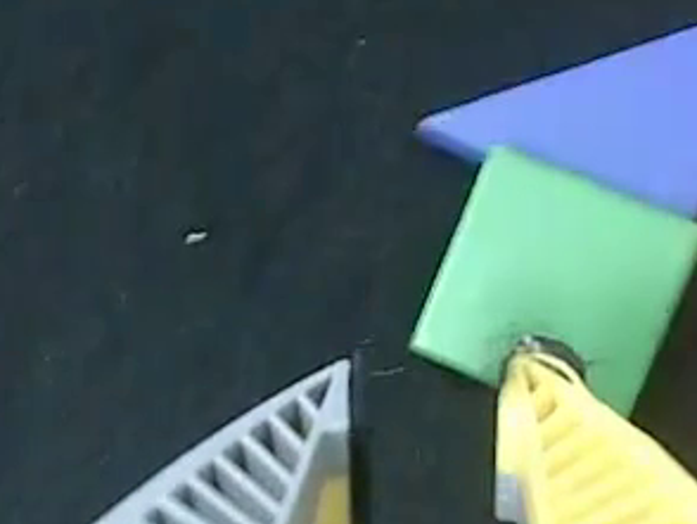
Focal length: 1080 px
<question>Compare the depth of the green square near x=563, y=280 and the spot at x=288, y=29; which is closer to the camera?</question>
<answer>the green square near x=563, y=280</answer>
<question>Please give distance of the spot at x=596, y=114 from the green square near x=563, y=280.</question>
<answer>3.0 centimeters</answer>
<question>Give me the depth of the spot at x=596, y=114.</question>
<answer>16.9 centimeters</answer>
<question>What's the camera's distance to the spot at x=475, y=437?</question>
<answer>16.6 centimeters</answer>
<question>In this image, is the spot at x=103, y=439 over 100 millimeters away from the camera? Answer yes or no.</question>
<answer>yes</answer>
